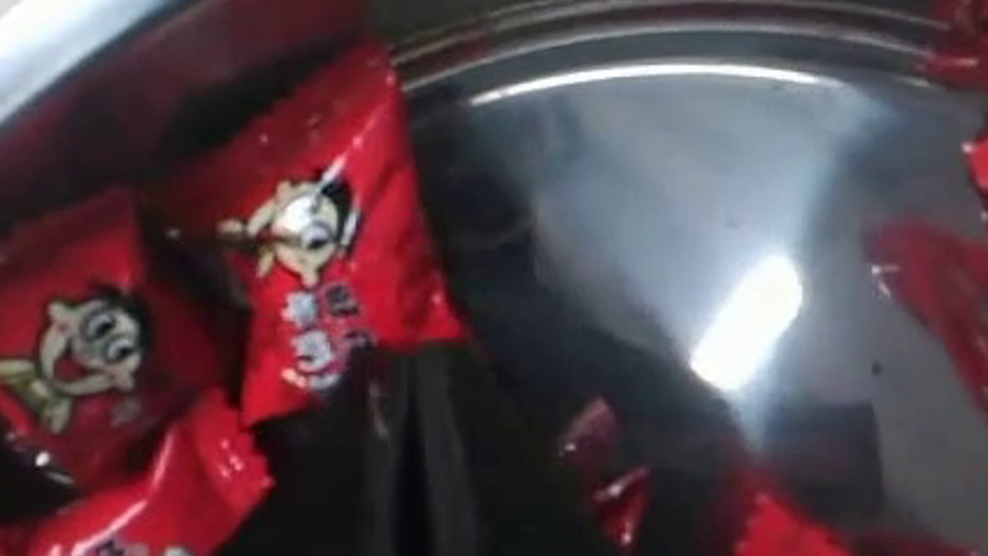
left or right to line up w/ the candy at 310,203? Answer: Left.
